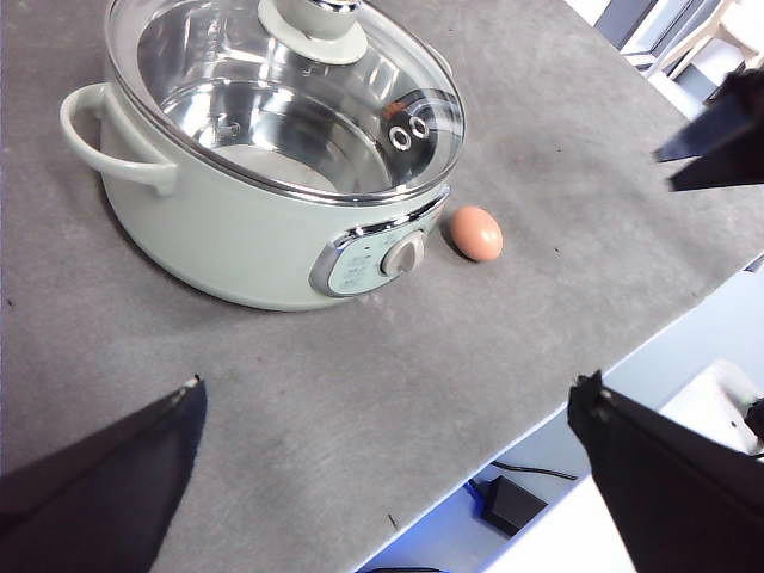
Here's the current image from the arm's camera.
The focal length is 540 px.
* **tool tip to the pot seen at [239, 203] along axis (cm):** 18.0
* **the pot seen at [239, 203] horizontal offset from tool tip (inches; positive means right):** -3.3
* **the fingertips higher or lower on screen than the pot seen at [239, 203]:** lower
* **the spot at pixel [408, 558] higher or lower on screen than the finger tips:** lower
